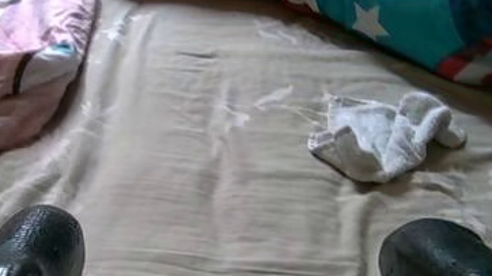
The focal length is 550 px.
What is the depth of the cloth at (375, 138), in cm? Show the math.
Actual size ≈ 19.7 cm
Endpoints: (307, 143), (464, 132)
Size in pixels = √((464 - 307)² + (143 - 132)²) = 157 px
Distance = focal length · actual size / size in pixels = 550 · 19.7 / 157 = 69.0 cm
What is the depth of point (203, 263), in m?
0.53
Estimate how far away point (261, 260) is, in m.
0.53
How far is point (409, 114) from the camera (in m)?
0.67
